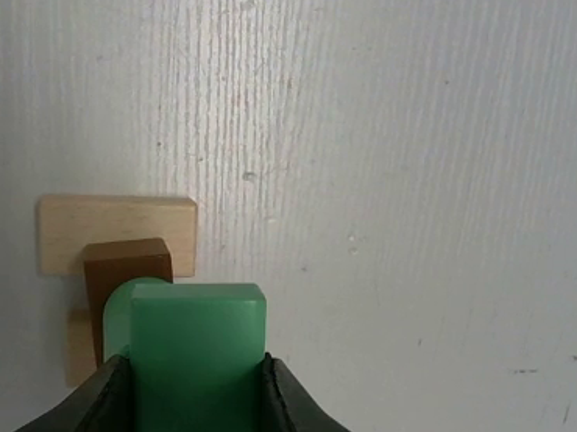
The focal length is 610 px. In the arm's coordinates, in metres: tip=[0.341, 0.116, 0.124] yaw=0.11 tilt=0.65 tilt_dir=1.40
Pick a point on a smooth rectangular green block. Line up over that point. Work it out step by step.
Smooth rectangular green block: pixel (197, 334)
Spot straight below the gripper: (197, 372)
Error right in the image ≈ -0.003 m
Error up in the image ≈ 0.013 m
Image right, in the arm's axes = (cos(yaw), sin(yaw)) = (cos(0.11), sin(0.11)) = (0.994, 0.110)
Image up, in the arm's axes = (-sin(yaw), cos(yaw)) = (-0.110, 0.994)
Move = error right × image right + error up × image up = -0.003 × (0.994, 0.110) + 0.013 × (-0.110, 0.994) = (-0.004, 0.013) m
Target = tip + move = (0.341, 0.116) + (-0.004, 0.013) = (0.337, 0.129) m
Length of the move = √((-0.004)² + 0.013²) = 0.014 m
Already lined up (within 0.02 m)? 0.014 < 0.02, so yes
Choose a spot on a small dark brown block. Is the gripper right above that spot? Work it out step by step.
Small dark brown block: pixel (117, 262)
Spot straight below the gripper: (197, 372)
Error right in the image ≈ -0.016 m
Error up in the image ≈ 0.014 m
Image right, in the arm's axes = (cos(yaw), sin(yaw)) = (cos(0.11), sin(0.11)) = (0.994, 0.110)
Image up, in the arm's axes = (-sin(yaw), cos(yaw)) = (-0.110, 0.994)
Move = error right × image right + error up × image up = -0.016 × (0.994, 0.110) + 0.014 × (-0.110, 0.994) = (-0.017, 0.012) m
Target = tip + move = (0.341, 0.116) + (-0.017, 0.012) = (0.324, 0.128) m
Length of the move = √((-0.017)² + 0.012²) = 0.021 m
Lined up (within 0.02 m)? 0.021 ≥ 0.02, so no
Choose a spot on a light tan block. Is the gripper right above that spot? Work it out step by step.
Light tan block: pixel (72, 220)
Spot straight below the gripper: (197, 372)
Error right in the image ≈ -0.031 m
Error up in the image ≈ 0.025 m
Image right, in the arm's axes = (cos(yaw), sin(yaw)) = (cos(0.11), sin(0.11)) = (0.994, 0.110)
Image up, in the arm's axes = (-sin(yaw), cos(yaw)) = (-0.110, 0.994)
Move = error right × image right + error up × image up = -0.031 × (0.994, 0.110) + 0.025 × (-0.110, 0.994) = (-0.034, 0.021) m
Target = tip + move = (0.341, 0.116) + (-0.034, 0.021) = (0.307, 0.137) m
Length of the move = √((-0.034)² + 0.021²) = 0.040 m
Lined up (within 0.02 m)? 0.040 ≥ 0.02, so no
